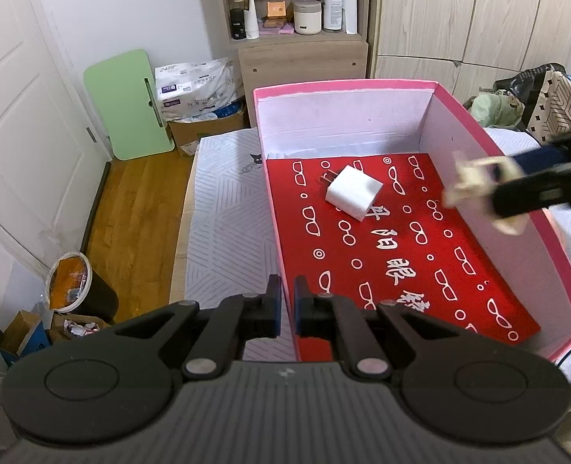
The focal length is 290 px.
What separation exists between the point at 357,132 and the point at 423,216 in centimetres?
11.5

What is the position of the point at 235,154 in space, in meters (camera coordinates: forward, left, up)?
(0.379, 0.066, 0.101)

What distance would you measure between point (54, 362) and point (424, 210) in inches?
11.86

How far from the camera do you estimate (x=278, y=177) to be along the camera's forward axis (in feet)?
0.984

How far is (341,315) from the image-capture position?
0.088 metres

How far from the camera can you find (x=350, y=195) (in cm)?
26.2

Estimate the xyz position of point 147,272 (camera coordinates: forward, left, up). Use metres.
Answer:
(1.068, 0.536, -0.164)

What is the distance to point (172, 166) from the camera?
1.372 m

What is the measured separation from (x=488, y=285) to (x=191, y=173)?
0.361m

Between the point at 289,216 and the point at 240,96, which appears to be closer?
the point at 289,216

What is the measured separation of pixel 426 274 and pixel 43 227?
124.0 centimetres

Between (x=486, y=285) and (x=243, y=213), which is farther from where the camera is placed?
(x=243, y=213)

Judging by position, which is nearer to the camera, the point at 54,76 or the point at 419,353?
the point at 419,353

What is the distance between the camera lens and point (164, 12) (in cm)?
92.6

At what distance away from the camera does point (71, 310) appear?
76.8cm

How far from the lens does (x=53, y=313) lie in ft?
2.712

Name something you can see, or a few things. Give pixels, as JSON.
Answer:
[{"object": "white panelled door", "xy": [13, 136]}]

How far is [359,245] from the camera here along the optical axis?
25.2 centimetres
